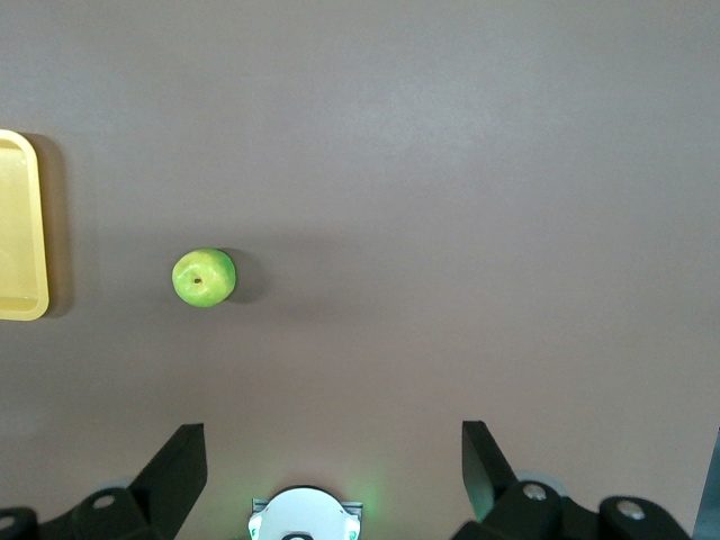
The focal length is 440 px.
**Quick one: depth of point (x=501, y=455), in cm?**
It's roughly 12.2 centimetres from the lens.

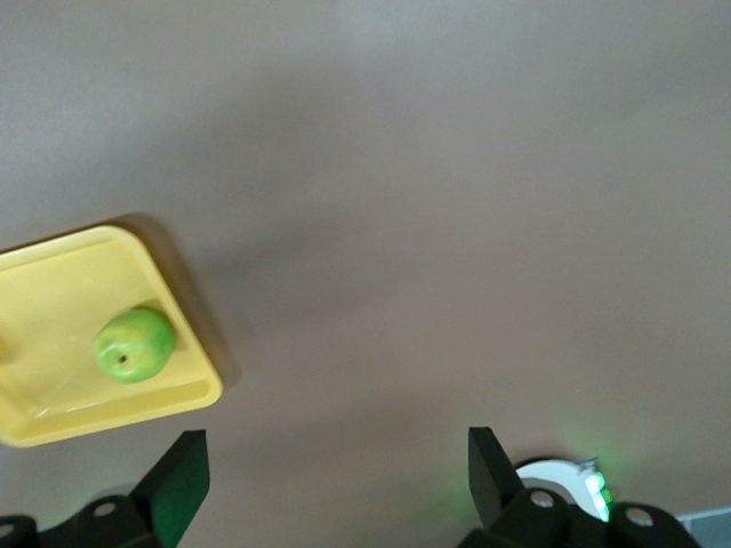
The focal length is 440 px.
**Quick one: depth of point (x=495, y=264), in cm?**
It's roughly 52.2 centimetres from the lens.

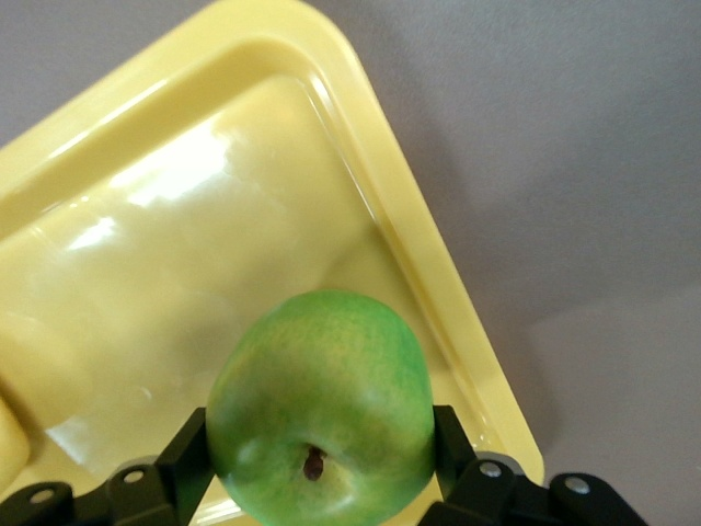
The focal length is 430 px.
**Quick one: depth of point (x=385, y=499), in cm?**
It's roughly 12.7 centimetres from the lens.

